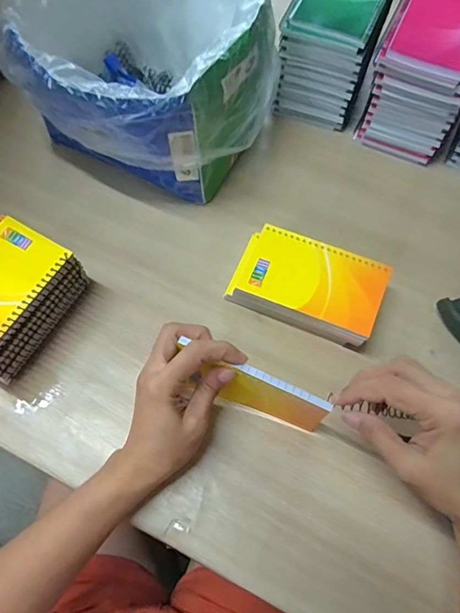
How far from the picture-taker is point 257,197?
1.706 feet

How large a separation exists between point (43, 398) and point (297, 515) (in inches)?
10.02

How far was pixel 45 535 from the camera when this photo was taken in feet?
1.04

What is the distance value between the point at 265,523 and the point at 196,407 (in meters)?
0.12

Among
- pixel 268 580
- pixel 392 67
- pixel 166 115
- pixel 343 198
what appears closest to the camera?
pixel 268 580

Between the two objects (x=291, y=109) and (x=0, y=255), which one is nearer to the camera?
(x=0, y=255)

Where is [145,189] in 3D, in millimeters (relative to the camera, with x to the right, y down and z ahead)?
(-99, -135, 514)

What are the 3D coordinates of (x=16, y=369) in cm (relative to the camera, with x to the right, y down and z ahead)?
(-20.3, 6.1, 40.3)

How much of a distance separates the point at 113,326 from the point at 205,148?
0.20 m

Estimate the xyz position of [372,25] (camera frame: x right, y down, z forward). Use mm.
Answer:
(142, -282, 464)

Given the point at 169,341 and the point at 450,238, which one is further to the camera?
the point at 450,238

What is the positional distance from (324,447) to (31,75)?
1.413 feet

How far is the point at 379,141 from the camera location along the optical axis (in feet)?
1.77

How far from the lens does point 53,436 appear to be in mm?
392

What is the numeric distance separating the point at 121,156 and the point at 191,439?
29.2 centimetres

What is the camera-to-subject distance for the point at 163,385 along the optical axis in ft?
1.05

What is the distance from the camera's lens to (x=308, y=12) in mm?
475

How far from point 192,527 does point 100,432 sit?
0.386ft

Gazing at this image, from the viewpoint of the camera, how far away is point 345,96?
51.7cm

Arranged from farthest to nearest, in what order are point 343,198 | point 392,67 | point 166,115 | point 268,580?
1. point 343,198
2. point 392,67
3. point 166,115
4. point 268,580

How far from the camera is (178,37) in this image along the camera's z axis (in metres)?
0.53

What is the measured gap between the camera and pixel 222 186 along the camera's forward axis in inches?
20.47

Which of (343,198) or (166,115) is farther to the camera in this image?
(343,198)
